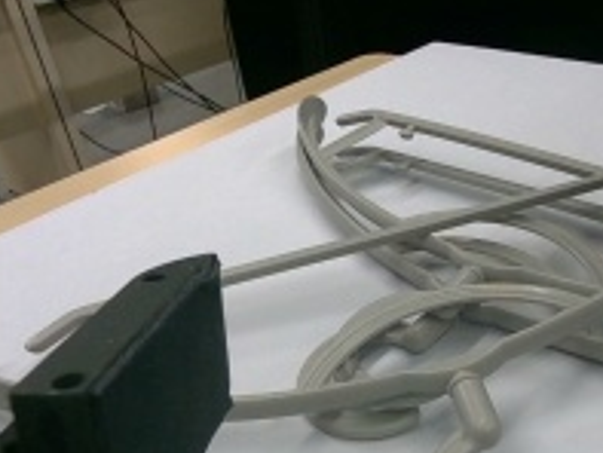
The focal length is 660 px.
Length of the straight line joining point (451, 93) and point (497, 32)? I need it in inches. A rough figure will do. 27
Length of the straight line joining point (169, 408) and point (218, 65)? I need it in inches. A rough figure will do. 76
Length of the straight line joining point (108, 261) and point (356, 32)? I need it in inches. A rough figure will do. 46
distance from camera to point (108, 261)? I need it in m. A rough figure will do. 0.40
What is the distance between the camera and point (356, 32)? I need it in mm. 1447
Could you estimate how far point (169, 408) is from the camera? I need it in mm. 82
